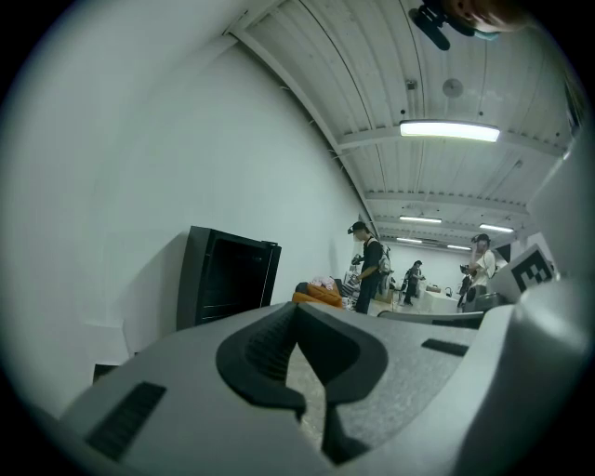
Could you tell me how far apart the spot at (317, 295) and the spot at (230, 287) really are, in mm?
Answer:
That's roughly 1020 mm.
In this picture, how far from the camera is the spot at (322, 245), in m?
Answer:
Close to 2.083 m.
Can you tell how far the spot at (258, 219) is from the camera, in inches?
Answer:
The spot at (258, 219) sits about 46.0 in away.
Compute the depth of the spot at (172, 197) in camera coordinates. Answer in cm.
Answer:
64.2 cm or so.
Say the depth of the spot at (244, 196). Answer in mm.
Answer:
1036 mm.
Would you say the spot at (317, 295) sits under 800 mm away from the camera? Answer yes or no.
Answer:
no
